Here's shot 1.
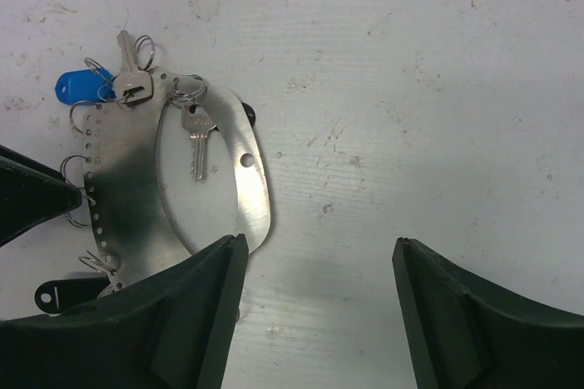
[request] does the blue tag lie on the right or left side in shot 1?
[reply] Left.
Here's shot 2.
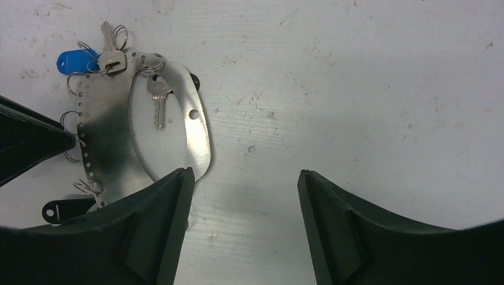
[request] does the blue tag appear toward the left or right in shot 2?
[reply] Left.
